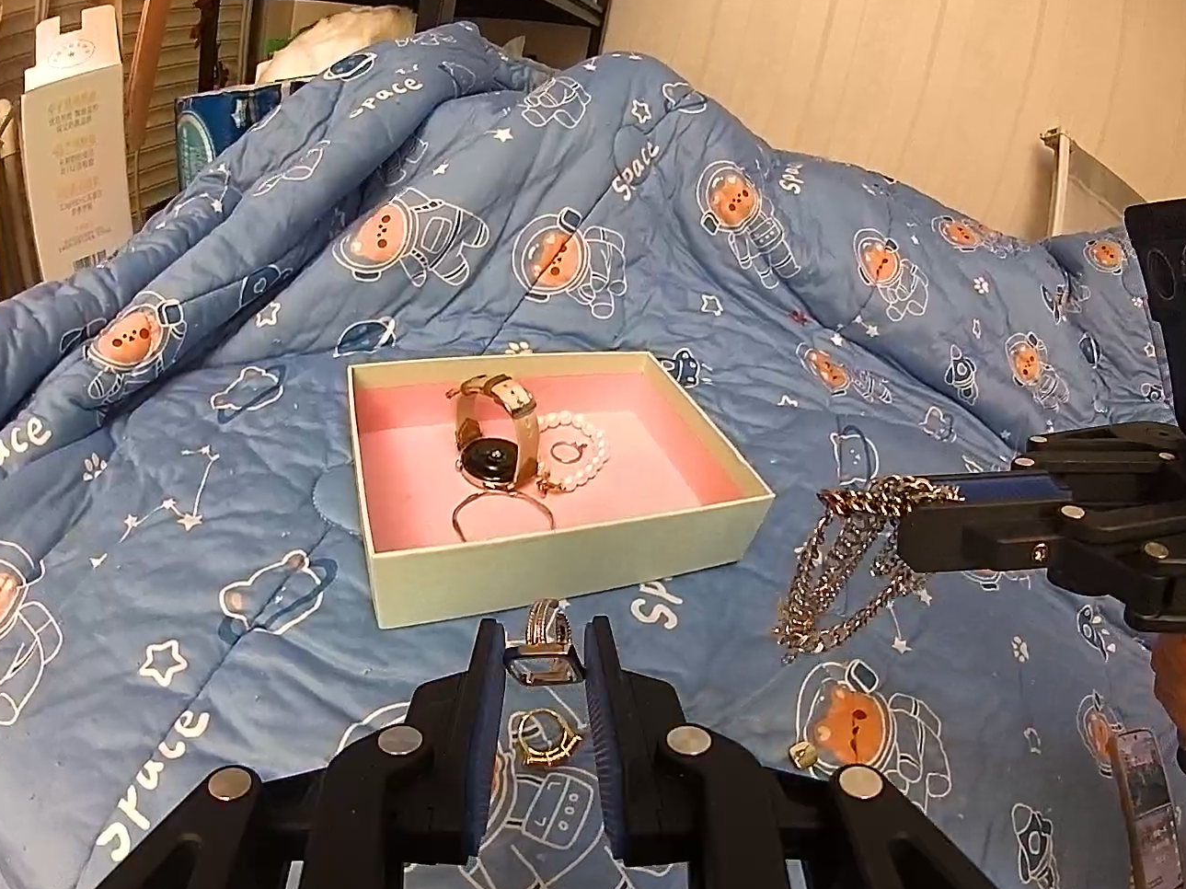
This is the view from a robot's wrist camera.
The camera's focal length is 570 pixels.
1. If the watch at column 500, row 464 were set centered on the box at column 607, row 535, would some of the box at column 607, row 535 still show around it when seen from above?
Yes
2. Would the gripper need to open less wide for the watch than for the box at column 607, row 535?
Yes
